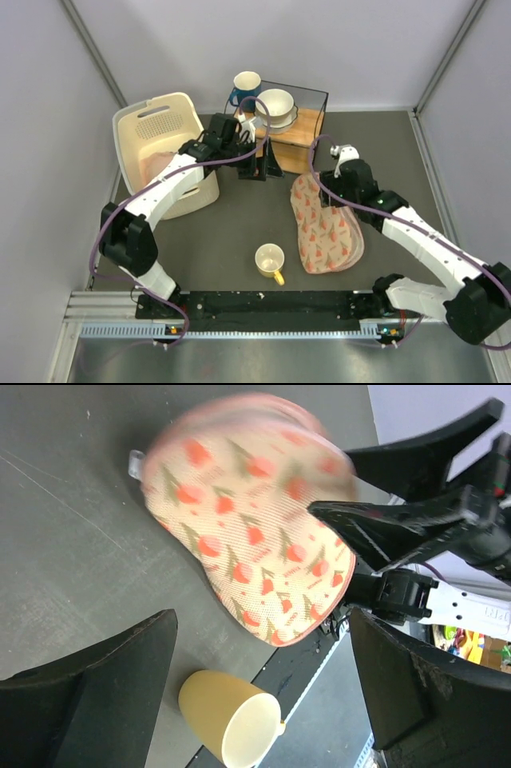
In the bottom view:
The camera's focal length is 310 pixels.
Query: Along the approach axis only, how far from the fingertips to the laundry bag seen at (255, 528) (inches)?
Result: 6.0 in
